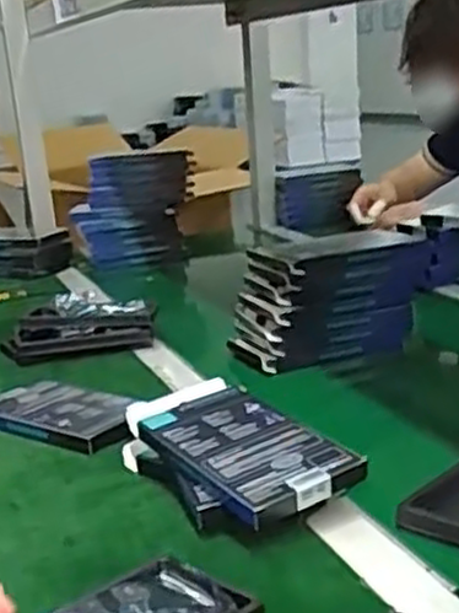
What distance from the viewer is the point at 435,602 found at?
20.74 inches

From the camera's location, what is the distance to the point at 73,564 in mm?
596

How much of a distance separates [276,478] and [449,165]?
1.571 m

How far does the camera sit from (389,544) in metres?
0.590

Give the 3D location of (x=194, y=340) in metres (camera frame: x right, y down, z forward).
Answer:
(-0.065, 0.065, 1.649)

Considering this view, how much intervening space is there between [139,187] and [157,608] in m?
1.165

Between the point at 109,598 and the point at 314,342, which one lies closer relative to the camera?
the point at 109,598

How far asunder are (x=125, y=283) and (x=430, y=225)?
0.575m

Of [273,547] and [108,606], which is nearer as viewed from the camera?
[108,606]

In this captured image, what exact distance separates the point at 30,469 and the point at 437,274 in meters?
0.757

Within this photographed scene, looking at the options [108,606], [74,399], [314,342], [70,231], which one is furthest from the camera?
[70,231]

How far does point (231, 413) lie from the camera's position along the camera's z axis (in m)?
0.691

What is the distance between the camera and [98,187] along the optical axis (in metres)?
1.569

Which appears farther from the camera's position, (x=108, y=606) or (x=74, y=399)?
(x=74, y=399)

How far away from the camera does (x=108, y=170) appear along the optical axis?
5.192 feet

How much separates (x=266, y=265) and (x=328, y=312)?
0.275ft

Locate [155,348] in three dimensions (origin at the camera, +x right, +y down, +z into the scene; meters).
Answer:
(-0.091, 0.052, 1.087)

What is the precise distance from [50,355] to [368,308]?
1.247ft

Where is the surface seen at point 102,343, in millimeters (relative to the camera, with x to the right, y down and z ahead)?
(-153, 45, 1076)

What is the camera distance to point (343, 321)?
988mm

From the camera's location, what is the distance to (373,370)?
3.316 ft

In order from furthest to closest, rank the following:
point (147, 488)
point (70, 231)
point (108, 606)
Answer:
point (70, 231)
point (147, 488)
point (108, 606)

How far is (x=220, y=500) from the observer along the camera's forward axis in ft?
1.989
